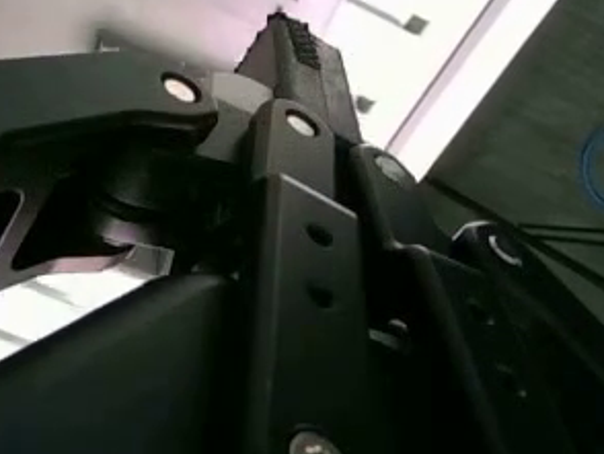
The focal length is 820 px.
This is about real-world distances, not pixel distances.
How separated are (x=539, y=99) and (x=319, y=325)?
1292 mm

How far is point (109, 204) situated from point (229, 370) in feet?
0.136

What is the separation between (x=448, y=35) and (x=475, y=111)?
102.8 cm

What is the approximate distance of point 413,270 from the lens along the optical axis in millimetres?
105

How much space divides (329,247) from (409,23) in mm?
233

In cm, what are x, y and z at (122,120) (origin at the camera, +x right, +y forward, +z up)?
(-2.4, 10.5, 1.4)

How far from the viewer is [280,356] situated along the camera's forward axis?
7.7cm

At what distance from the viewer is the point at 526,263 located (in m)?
0.127

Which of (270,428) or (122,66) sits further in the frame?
(122,66)

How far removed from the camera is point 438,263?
0.105m

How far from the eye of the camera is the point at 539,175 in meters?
1.398

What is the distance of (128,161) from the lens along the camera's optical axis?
4.33 inches

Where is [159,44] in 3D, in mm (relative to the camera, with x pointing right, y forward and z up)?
(-54, 302, 70)

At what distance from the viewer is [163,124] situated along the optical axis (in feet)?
0.359

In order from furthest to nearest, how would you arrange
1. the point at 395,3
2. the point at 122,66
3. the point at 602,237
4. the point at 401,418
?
the point at 602,237 → the point at 395,3 → the point at 122,66 → the point at 401,418

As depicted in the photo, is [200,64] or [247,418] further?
[200,64]

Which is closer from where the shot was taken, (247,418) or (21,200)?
(247,418)

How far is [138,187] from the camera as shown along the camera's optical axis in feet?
0.371

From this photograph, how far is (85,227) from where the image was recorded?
11.4 cm

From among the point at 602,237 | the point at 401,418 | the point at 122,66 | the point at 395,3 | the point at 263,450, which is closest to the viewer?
the point at 263,450

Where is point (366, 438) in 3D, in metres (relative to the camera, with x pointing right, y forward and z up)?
(0.005, 0.075, -0.018)

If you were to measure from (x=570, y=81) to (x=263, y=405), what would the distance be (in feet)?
4.281
